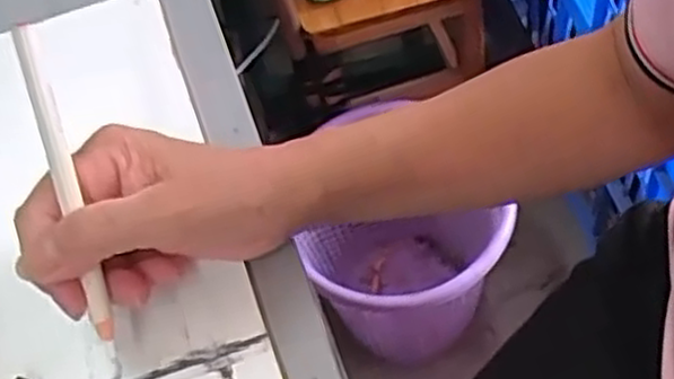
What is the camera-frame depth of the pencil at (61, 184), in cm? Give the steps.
Opposite edges: (23, 25), (109, 342)
True size parallel to the image plane ≈ 13.4 cm
Apparent size = √((109 - 23)² + (342 - 25)²) = 328 px
Focal length ≈ 830 px
Depth = focal length · true size / apparent size = 830 · 13.4 / 328 = 33.9 cm
